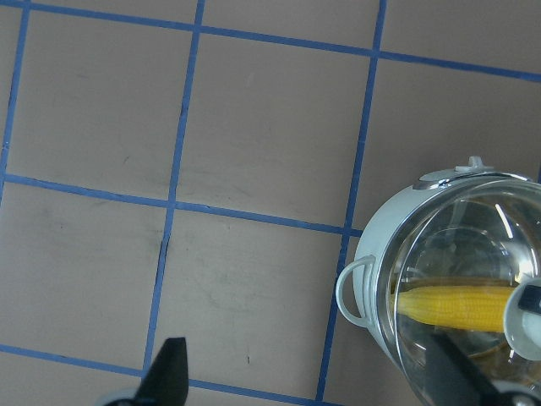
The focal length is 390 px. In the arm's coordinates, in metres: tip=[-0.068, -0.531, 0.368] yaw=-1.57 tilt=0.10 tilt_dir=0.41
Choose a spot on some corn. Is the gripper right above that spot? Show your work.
Corn: pixel (467, 308)
Spot straight below the gripper: (293, 244)
Error right in the image ≈ 0.188 m
Error up in the image ≈ -0.061 m
Image right, in the arm's axes = (cos(yaw), sin(yaw)) = (cos(-1.57), sin(-1.57)) = (0.001, -1.000)
Image up, in the arm's axes = (-sin(yaw), cos(yaw)) = (1.000, 0.001)
Move = error right * image right + error up * image up = 0.188 * (0.001, -1.000) + (-0.061) * (1.000, 0.001) = (-0.061, -0.188) m
Goal = tip + move = (-0.068, -0.531) + (-0.061, -0.188) = (-0.129, -0.719) m
Length of the move = sqrt((-0.061)^2 + (-0.188)^2) = 0.198 m
Lined up (within 0.02 m)? 0.198 >= 0.02, so no
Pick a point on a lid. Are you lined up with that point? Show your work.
Lid: pixel (467, 287)
Spot straight below the gripper: (293, 244)
Error right in the image ≈ 0.197 m
Error up in the image ≈ -0.042 m
Image right, in the arm's axes = (cos(yaw), sin(yaw)) = (cos(-1.57), sin(-1.57)) = (0.001, -1.000)
Image up, in the arm's axes = (-sin(yaw), cos(yaw)) = (1.000, 0.001)
Move = error right * image right + error up * image up = 0.197 * (0.001, -1.000) + (-0.042) * (1.000, 0.001) = (-0.042, -0.197) m
Goal = tip + move = (-0.068, -0.531) + (-0.042, -0.197) = (-0.110, -0.728) m
Length of the move = sqrt((-0.042)^2 + (-0.197)^2) = 0.201 m
Lined up (within 0.02 m)? 0.201 >= 0.02, so no
